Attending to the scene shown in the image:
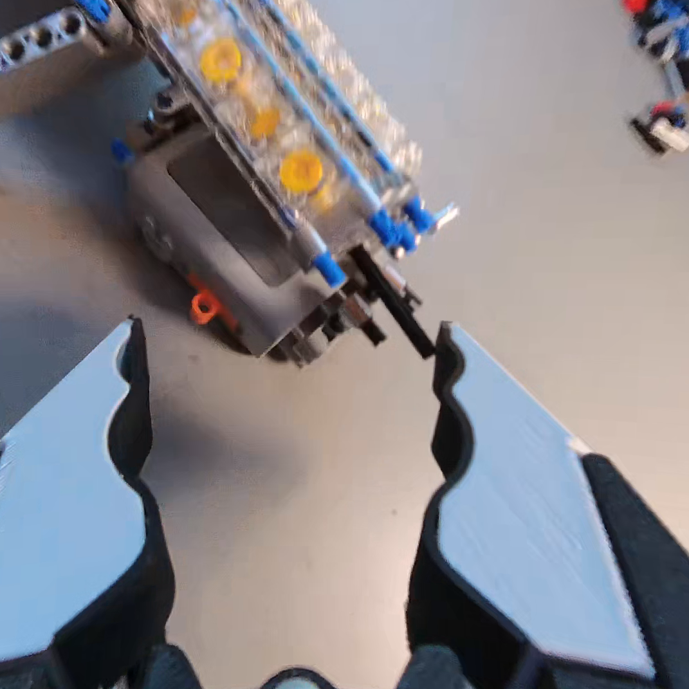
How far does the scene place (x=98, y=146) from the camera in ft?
0.568

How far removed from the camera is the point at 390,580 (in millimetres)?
174

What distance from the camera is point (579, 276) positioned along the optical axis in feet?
0.808

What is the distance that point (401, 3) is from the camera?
24.7cm

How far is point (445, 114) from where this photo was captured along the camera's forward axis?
9.45 inches

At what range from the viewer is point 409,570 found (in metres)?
0.177

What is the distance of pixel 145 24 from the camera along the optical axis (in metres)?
0.122

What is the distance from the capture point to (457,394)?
0.352ft

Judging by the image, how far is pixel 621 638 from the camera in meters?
0.064
